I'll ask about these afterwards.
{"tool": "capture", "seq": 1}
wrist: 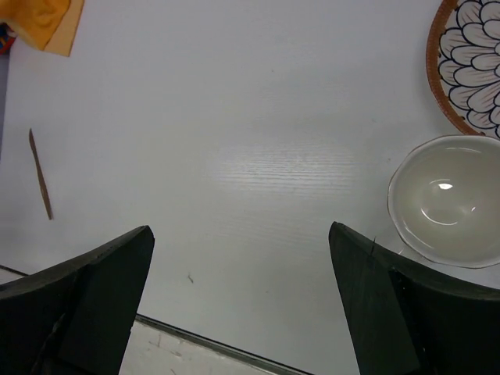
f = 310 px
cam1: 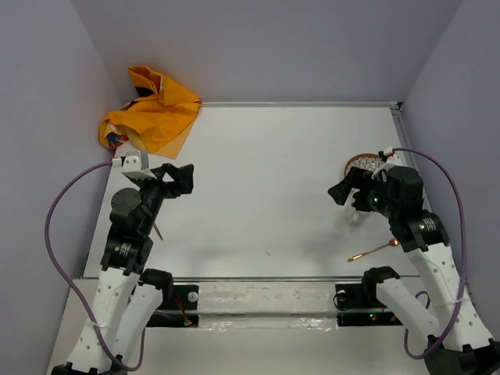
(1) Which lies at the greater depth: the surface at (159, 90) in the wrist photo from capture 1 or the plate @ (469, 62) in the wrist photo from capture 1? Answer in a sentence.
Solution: I'd go with the surface at (159, 90) in the wrist photo from capture 1.
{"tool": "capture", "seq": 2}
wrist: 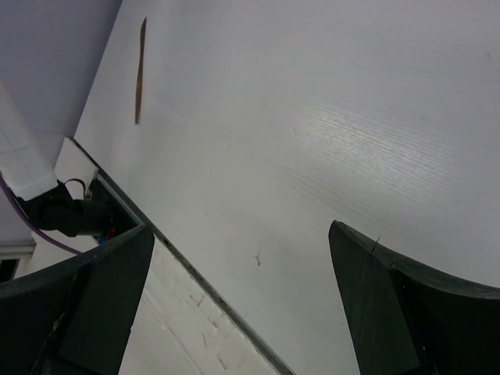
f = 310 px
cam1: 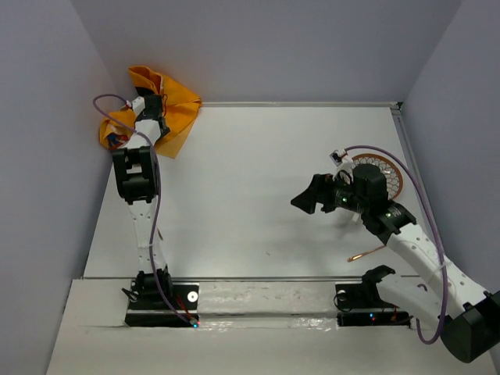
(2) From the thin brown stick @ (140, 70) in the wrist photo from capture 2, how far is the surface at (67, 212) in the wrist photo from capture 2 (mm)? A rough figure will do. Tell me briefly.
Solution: About 281 mm, straight-line.
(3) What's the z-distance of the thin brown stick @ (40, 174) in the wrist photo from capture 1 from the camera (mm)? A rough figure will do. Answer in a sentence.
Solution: It's 608 mm away.
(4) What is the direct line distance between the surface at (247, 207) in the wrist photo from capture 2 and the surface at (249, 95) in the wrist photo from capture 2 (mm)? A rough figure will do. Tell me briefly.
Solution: Roughly 144 mm.
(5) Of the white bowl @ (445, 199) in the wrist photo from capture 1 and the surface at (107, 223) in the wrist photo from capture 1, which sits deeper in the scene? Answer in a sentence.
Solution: The surface at (107, 223) in the wrist photo from capture 1 sits farther back.
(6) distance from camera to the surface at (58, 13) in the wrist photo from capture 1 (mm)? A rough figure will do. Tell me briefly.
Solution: Estimated at 599 mm.
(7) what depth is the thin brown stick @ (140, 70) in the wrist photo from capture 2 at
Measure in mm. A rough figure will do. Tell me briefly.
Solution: Estimated at 562 mm.
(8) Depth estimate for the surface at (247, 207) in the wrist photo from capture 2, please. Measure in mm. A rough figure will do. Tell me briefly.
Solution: Somewhere near 381 mm.
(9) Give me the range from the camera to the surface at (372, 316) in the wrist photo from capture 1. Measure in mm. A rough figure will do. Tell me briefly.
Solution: 97 mm.
